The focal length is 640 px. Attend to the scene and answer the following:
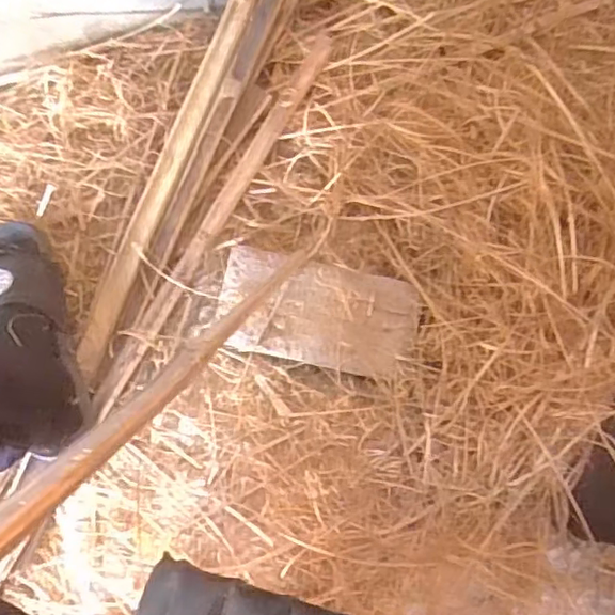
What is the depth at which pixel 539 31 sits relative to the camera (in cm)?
79.4

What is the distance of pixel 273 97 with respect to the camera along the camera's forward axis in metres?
0.744

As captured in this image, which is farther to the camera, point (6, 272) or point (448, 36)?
point (448, 36)

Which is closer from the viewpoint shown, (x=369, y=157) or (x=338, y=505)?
(x=338, y=505)

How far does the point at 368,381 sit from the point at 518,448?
16.7 cm

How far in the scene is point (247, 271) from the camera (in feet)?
2.247

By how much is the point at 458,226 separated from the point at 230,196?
0.836 ft

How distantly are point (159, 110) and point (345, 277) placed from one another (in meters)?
0.299

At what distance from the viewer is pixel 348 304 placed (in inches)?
26.92

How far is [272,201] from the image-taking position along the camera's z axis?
0.747m

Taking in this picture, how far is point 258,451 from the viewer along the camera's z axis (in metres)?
0.698

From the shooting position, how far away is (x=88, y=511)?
2.247ft

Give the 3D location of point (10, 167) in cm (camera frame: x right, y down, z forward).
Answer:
(-34.5, -16.3, 74.4)

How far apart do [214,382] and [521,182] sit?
0.385 metres

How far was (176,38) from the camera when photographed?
762 millimetres

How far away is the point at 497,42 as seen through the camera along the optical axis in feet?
2.539

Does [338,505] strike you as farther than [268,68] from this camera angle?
No

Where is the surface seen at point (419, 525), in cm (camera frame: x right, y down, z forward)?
(11.1, 21.7, 63.8)

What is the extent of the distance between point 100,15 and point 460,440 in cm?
60.0

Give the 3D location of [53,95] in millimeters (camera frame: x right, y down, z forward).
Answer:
(-286, -239, 723)

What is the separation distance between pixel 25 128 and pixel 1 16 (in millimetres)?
125
